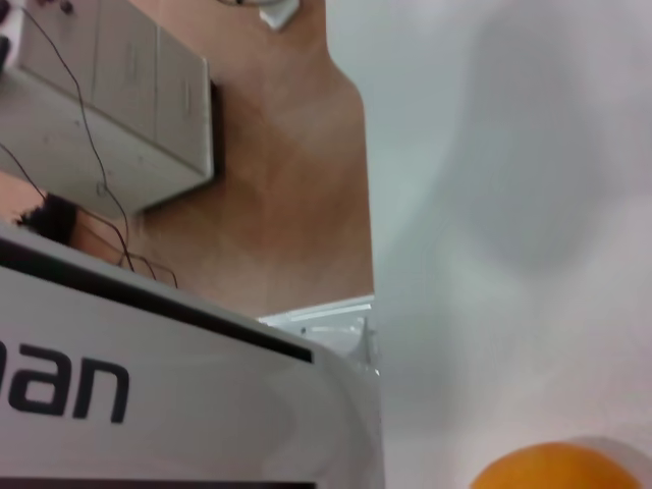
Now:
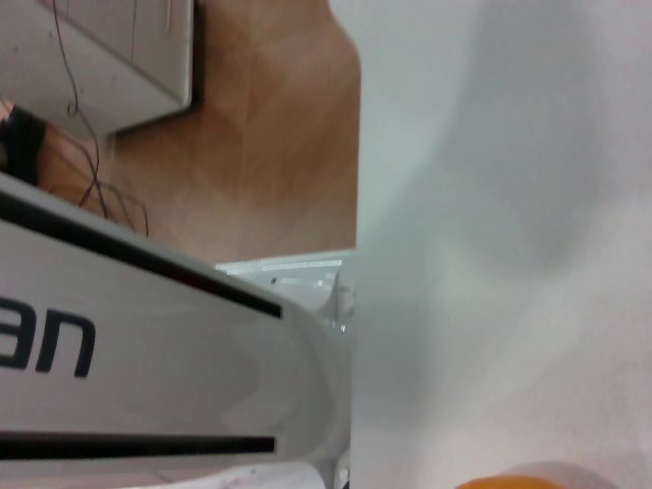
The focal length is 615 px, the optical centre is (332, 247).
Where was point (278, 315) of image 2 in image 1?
[310, 360]
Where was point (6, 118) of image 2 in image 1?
[40, 204]
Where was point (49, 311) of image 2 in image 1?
[84, 359]
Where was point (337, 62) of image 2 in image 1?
[349, 121]
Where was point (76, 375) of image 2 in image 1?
[113, 421]
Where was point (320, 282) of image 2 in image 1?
[350, 328]
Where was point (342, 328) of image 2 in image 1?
[376, 372]
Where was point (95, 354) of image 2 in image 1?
[130, 401]
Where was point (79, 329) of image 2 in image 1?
[114, 377]
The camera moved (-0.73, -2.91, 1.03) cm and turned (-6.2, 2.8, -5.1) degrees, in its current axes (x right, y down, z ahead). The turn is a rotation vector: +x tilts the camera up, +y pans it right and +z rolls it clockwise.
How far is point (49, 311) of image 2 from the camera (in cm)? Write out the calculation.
In image 1: (84, 359)
Lens distortion: small
Without the rotation = (84, 359) rotated by (6.2, -2.8, 5.1) degrees = (45, 269)
Parallax in y = 269 - 311 = -42 px
Pixels from centre = 269 - 247 = 22 px
Depth = (focal length * move down - pixels from centre * move ahead) / parallax = (615 * (-2.91) - 22 * 1.03) / (-42) = (-1789.65 - 22.66) / (-42) = -1812.31 / (-42) = 43.2 cm
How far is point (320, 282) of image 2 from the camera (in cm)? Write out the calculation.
In image 1: (350, 328)
Lens distortion: small
Without the rotation = (350, 328) rotated by (6.2, -2.8, 5.1) degrees = (316, 261)
Parallax in y = 261 - 282 = -21 px
Pixels from centre = 261 - 247 = 14 px
Depth = (focal length * move down - pixels from centre * move ahead) / parallax = (615 * (-2.91) - 14 * 1.03) / (-21) = (-1789.65 - 14.42) / (-21) = -1804.07 / (-21) = 85.9 cm
